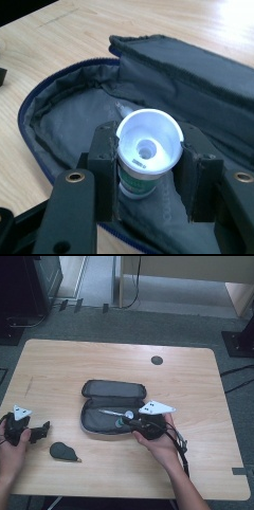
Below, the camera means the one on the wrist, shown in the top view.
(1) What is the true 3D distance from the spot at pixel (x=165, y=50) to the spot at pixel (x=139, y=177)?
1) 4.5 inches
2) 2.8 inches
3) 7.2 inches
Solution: 3
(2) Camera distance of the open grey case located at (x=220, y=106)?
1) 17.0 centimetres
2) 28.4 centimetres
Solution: 1
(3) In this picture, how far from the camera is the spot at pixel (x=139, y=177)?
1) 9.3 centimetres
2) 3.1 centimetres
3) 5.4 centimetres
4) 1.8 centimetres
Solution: 1
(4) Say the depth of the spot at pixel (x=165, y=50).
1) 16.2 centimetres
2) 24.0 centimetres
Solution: 2
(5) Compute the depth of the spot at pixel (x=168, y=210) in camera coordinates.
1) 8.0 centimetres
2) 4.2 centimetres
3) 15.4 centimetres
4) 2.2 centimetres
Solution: 3
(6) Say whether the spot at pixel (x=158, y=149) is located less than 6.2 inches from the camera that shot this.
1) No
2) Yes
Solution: 2
